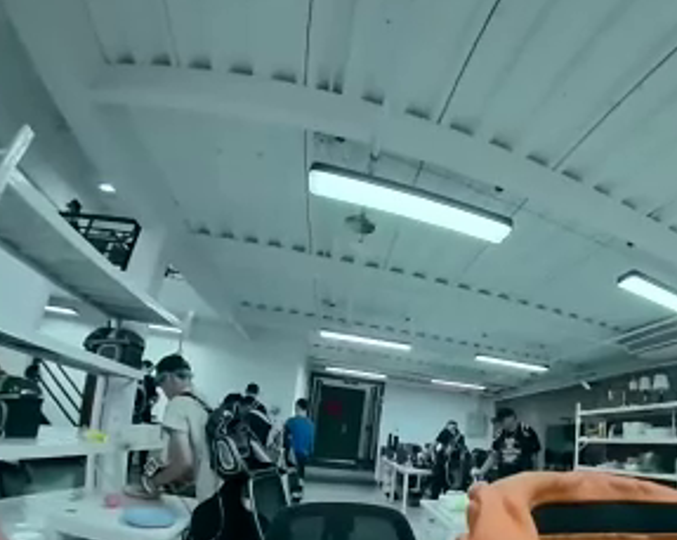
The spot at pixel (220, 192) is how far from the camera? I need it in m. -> Roughly 3.177 m from the viewpoint.
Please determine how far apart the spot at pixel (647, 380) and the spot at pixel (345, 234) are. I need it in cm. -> I'd say 378.9 cm.
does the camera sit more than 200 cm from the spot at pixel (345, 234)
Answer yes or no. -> yes
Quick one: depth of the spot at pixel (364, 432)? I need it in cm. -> Its depth is about 492.5 cm.
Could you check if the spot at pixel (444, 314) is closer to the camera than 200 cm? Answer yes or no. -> no
